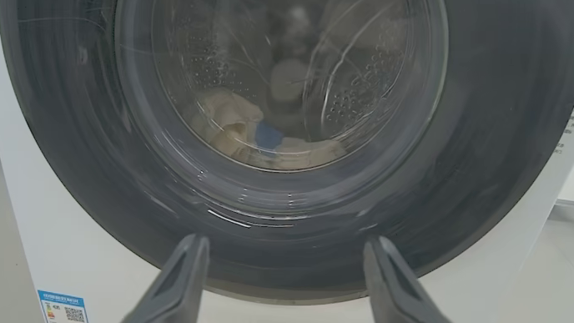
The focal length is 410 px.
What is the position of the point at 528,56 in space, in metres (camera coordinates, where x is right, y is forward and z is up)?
(0.186, 0.316, 0.081)

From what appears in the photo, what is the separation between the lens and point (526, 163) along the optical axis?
336 mm

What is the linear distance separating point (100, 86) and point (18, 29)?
0.09m

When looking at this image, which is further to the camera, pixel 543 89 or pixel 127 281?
pixel 127 281

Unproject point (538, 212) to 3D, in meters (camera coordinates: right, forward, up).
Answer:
(0.254, 0.405, -0.052)

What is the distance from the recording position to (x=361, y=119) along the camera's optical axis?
426 mm

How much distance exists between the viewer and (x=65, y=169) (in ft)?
1.29

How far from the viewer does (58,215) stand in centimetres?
47.2

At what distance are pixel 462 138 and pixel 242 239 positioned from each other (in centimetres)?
23.7

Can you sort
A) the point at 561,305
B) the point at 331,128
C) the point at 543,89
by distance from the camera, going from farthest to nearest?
the point at 561,305 → the point at 331,128 → the point at 543,89

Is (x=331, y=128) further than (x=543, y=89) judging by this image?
Yes

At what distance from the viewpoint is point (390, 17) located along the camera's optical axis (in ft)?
1.22

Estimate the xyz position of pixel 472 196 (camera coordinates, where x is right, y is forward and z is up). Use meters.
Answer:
(0.168, 0.367, -0.033)

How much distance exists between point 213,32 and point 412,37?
0.19m

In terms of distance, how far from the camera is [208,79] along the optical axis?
429mm

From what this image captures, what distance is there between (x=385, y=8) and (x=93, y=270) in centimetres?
45.3

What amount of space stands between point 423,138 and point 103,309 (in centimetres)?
46.5

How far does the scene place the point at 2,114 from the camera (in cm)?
41.9

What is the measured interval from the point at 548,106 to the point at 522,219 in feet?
0.48

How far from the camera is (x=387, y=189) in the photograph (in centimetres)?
41.2

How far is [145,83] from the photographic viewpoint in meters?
0.41

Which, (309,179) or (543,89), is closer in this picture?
(543,89)

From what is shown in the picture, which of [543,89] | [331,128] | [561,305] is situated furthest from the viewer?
[561,305]
